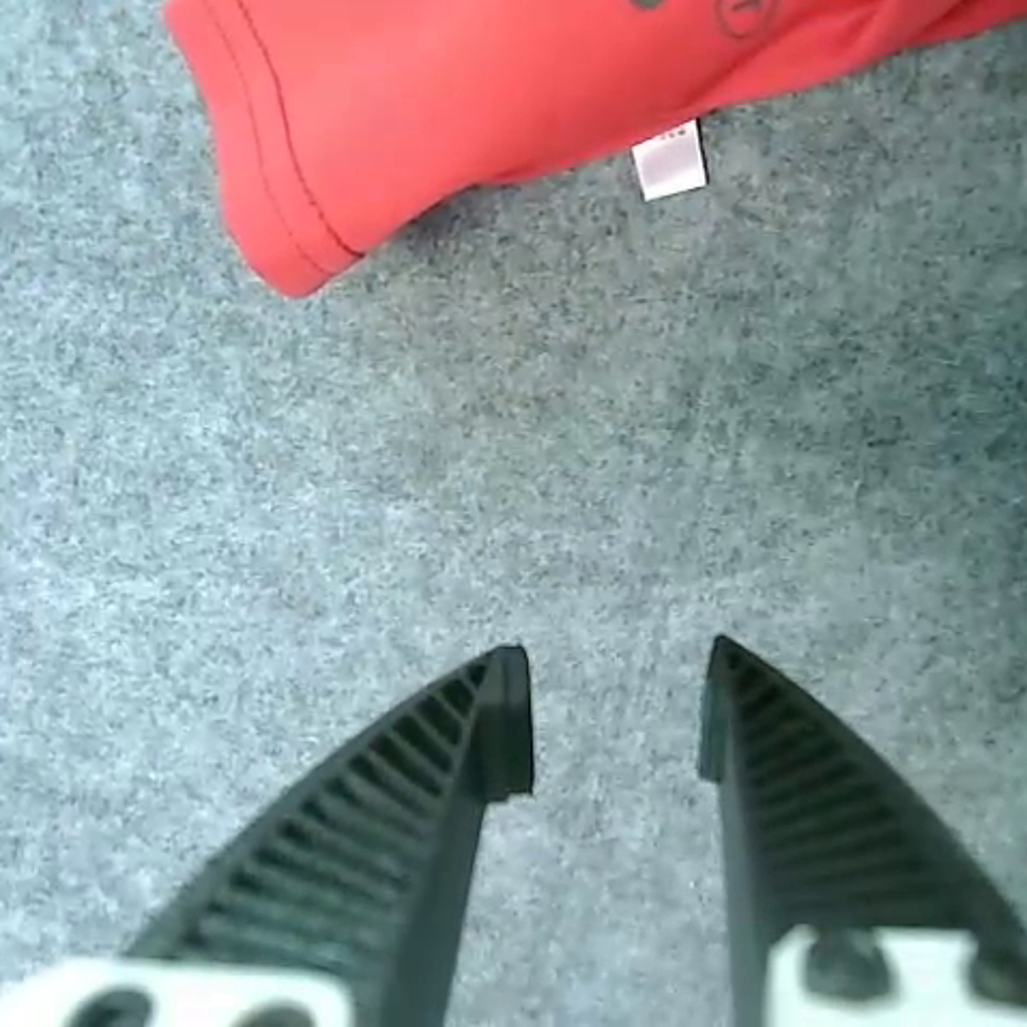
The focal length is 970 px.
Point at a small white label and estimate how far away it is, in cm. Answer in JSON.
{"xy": [669, 162], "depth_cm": 21.2}
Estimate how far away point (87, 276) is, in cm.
22.8
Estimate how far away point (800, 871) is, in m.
0.089
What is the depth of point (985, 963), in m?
0.074
